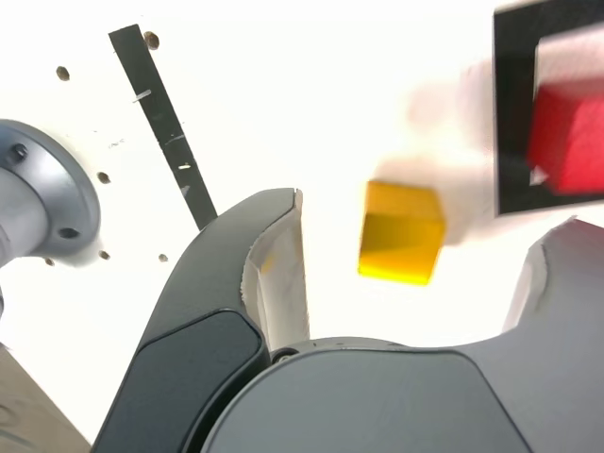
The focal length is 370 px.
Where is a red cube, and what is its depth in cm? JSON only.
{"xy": [567, 134], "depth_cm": 15.1}
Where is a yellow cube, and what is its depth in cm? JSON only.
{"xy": [403, 228], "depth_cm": 18.2}
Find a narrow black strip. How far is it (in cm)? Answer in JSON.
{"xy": [128, 44], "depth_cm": 20.2}
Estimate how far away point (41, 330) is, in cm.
35.9
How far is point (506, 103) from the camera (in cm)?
18.2
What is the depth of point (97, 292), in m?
0.313
